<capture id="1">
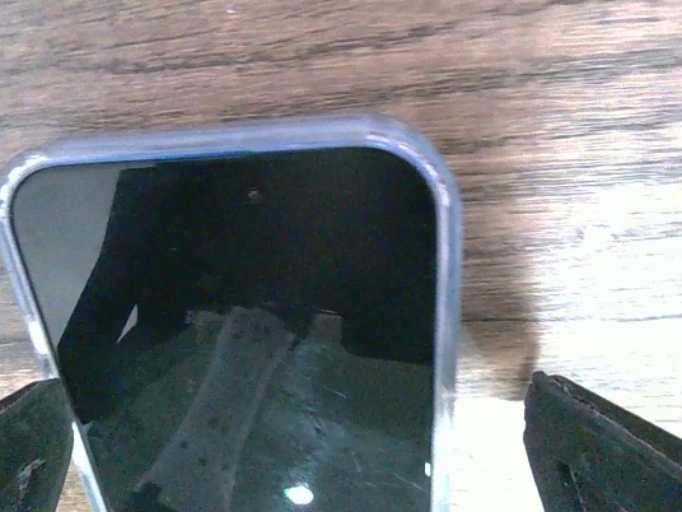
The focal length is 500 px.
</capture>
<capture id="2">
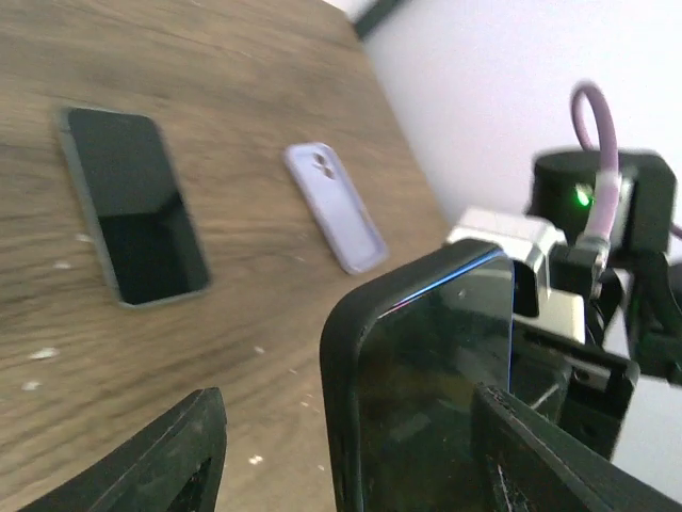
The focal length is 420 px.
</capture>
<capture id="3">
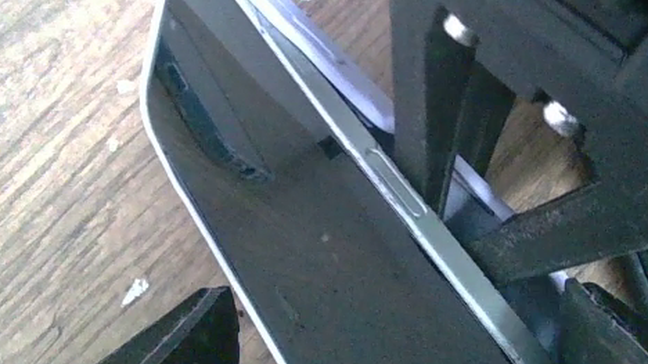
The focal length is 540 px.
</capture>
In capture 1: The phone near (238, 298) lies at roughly 8.3 centimeters from the camera.
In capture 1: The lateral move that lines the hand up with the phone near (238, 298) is 1.0 centimeters to the left.
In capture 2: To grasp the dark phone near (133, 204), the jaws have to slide left.
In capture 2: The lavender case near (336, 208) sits 38.3 centimeters from the gripper's fingertips.
